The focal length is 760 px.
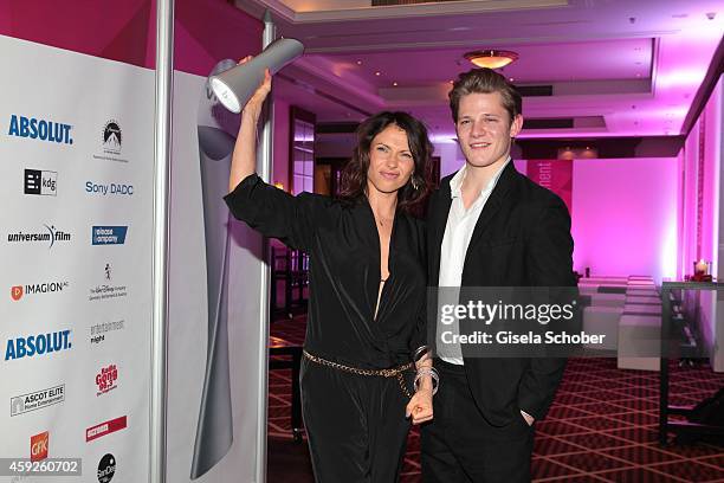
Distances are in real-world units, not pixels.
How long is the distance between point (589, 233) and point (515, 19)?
9.96 meters

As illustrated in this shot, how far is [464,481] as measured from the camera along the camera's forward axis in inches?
82.1

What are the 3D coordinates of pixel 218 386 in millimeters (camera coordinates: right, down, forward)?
(-501, 506, 2643)

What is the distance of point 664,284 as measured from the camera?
4.75m

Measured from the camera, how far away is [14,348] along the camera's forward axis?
1.80 meters

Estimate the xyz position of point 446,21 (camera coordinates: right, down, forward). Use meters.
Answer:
(0.77, -2.01, 6.93)

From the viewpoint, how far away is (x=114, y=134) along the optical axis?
2.08 metres

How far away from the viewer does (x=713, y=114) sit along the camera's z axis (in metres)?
8.25

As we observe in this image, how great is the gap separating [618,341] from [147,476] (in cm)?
633

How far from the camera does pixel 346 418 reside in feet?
7.00

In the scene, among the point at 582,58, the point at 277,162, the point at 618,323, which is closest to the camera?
the point at 618,323

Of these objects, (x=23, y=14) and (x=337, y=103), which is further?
(x=337, y=103)

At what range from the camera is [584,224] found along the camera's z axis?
52.5 feet

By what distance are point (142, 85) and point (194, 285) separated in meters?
0.68

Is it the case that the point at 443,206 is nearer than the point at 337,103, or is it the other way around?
the point at 443,206

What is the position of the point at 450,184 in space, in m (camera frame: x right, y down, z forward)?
(0.26, -0.17, 2.19)

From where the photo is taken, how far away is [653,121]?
1358 cm

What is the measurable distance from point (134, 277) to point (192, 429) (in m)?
0.62

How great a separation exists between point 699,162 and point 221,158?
29.7 feet

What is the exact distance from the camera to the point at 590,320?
330 inches

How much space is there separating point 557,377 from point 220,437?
1.29 m

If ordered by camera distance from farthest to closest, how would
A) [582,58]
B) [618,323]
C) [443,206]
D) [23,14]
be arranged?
[582,58], [618,323], [443,206], [23,14]

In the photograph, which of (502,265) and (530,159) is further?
(530,159)
